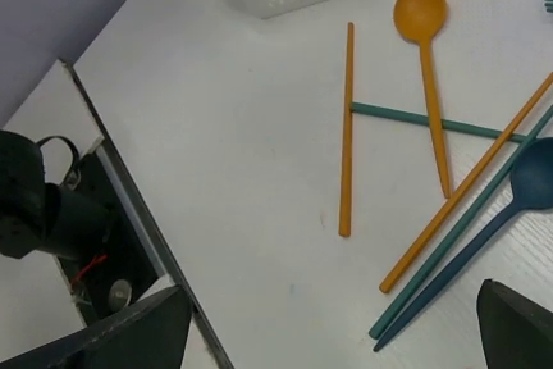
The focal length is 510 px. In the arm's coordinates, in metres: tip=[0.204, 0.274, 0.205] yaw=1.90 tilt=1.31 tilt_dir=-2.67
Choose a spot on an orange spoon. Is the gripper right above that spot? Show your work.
Orange spoon: at (420, 8)
Where the gripper would land: (485, 367)
Error right in the image ~ -0.013 m
Error up in the image ~ 0.259 m
Image right, in the arm's axes = (cos(yaw), sin(yaw)) = (cos(1.90), sin(1.90)) = (-0.323, 0.946)
Image up, in the arm's axes = (-sin(yaw), cos(yaw)) = (-0.946, -0.323)
Move = error right * image right + error up * image up = -0.013 * (-0.323, 0.946) + 0.259 * (-0.946, -0.323) = (-0.241, -0.096) m
New position = tip + move = (0.204, 0.274) + (-0.241, -0.096) = (-0.037, 0.178) m
Distance to move = sqrt((-0.241)**2 + (-0.096)**2) = 0.259 m
Lined up (within 0.02 m)? 0.259 >= 0.02, so no
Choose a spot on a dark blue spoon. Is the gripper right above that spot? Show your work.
Dark blue spoon: at (545, 173)
Where the gripper would land: (485, 367)
Error right in the image ~ 0.052 m
Error up in the image ~ 0.107 m
Image right, in the arm's axes = (cos(yaw), sin(yaw)) = (cos(1.90), sin(1.90)) = (-0.323, 0.946)
Image up, in the arm's axes = (-sin(yaw), cos(yaw)) = (-0.946, -0.323)
Move = error right * image right + error up * image up = 0.052 * (-0.323, 0.946) + 0.107 * (-0.946, -0.323) = (-0.118, 0.015) m
New position = tip + move = (0.204, 0.274) + (-0.118, 0.015) = (0.086, 0.289) m
Distance to move = sqrt((-0.118)**2 + 0.015**2) = 0.119 m
Lined up (within 0.02 m)? 0.119 >= 0.02, so no
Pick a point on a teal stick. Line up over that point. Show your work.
Teal stick: at (466, 219)
Where the gripper would land: (485, 367)
Error right in the image ~ 0.000 m
Error up in the image ~ 0.090 m
Image right, in the arm's axes = (cos(yaw), sin(yaw)) = (cos(1.90), sin(1.90)) = (-0.323, 0.946)
Image up, in the arm's axes = (-sin(yaw), cos(yaw)) = (-0.946, -0.323)
Move = error right * image right + error up * image up = 0.000 * (-0.323, 0.946) + 0.090 * (-0.946, -0.323) = (-0.085, -0.029) m
New position = tip + move = (0.204, 0.274) + (-0.085, -0.029) = (0.119, 0.245) m
Distance to move = sqrt((-0.085)**2 + (-0.029)**2) = 0.090 m
Lined up before the move (within 0.02 m)? 0.090 >= 0.02, so no
